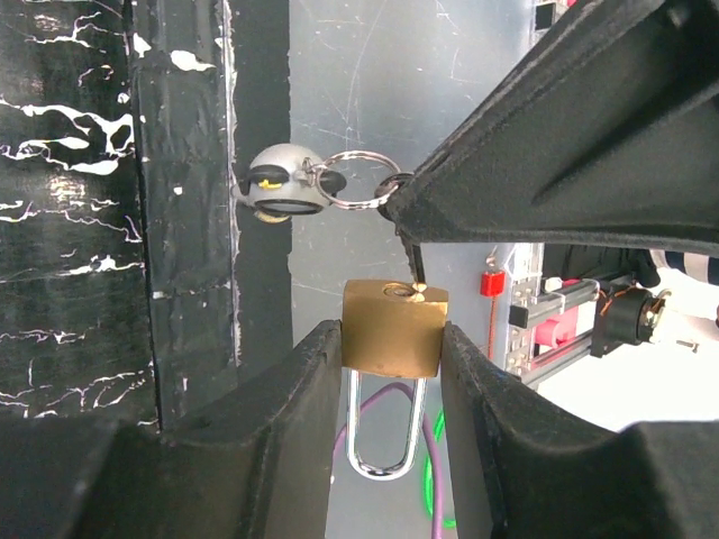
Range to the surface at x=63, y=256? Measure in cm.
32.1 cm.
what depth is the surface at x=520, y=469 at
Measure in cm.
5.1 cm.
The surface at x=660, y=347 — depth? Measure in cm.
101.0 cm.
